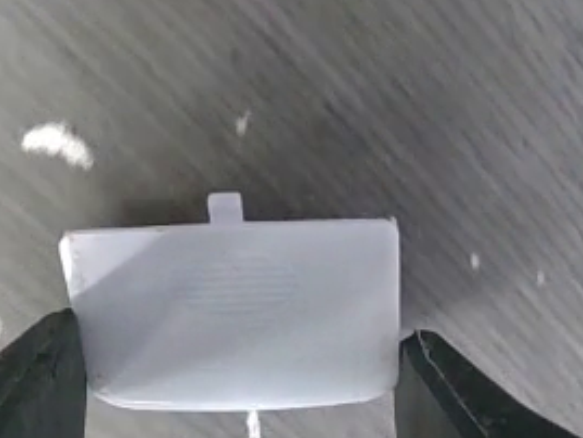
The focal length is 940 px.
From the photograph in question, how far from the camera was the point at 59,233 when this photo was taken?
0.145m

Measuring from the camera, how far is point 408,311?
0.157 m

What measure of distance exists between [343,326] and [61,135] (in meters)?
0.051

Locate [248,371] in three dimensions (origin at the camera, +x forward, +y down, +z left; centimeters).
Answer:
(14.7, 2.4, 0.7)

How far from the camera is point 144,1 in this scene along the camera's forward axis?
0.125 meters

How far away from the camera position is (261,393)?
150 millimetres

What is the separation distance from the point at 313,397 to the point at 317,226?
0.032 meters

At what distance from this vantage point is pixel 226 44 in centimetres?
12.9

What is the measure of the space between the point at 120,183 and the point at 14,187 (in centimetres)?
1.6

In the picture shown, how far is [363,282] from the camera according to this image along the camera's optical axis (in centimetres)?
13.9

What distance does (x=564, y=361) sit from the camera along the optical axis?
0.541 feet

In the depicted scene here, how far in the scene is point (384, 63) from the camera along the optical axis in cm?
13.2

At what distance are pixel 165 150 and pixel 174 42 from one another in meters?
0.017

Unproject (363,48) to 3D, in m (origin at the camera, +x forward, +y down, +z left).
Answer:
(0.130, -0.023, -0.010)

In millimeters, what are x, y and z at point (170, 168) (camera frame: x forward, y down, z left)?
(140, -8, 18)

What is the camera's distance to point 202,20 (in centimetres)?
12.7

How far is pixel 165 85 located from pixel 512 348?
0.076m

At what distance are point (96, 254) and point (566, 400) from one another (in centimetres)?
9.0
